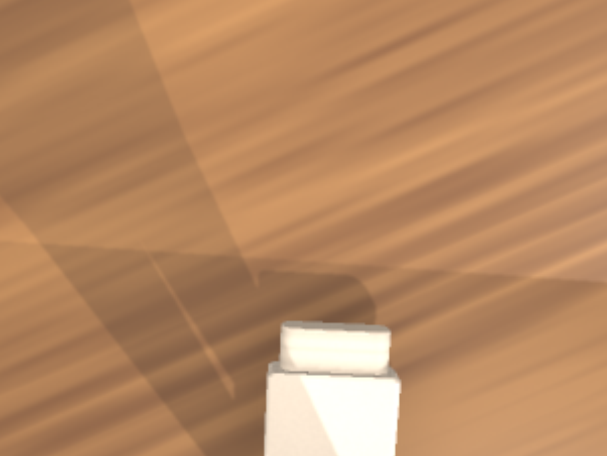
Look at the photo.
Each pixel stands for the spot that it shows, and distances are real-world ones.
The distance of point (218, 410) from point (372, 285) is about 3.4 centimetres.
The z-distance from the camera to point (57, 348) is 12.3 centimetres.
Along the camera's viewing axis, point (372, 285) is 12.3 centimetres out.
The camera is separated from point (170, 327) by 12.3 centimetres.
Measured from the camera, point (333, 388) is 11.5 centimetres away.
